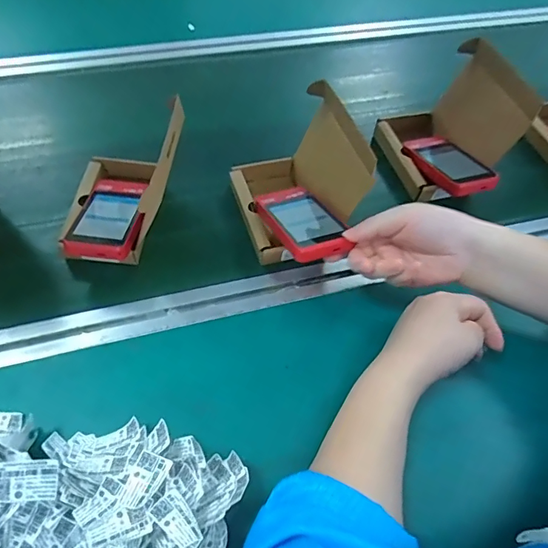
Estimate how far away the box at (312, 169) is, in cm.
48.9
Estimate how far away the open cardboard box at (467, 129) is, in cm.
54.0
